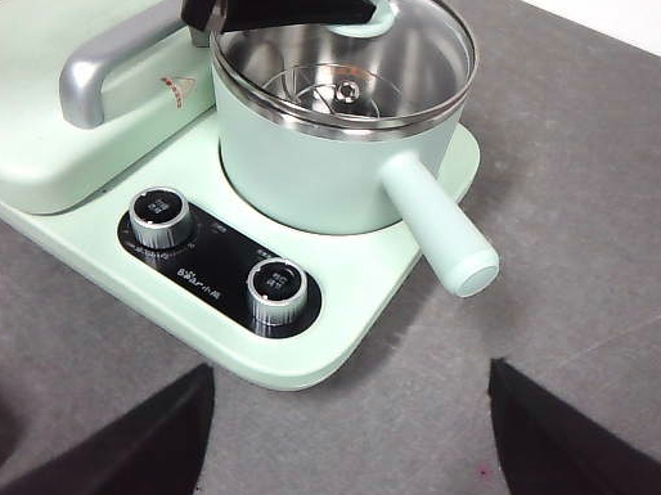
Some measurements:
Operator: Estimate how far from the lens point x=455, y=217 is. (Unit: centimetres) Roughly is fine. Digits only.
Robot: 30
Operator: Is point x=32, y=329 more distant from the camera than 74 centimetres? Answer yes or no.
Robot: no
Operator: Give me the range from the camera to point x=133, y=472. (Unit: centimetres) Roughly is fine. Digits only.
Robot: 9
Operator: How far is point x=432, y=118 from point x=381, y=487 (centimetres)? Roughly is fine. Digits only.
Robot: 21
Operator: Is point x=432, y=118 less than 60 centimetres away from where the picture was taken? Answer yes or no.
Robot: yes
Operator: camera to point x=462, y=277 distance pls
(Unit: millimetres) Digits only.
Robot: 278
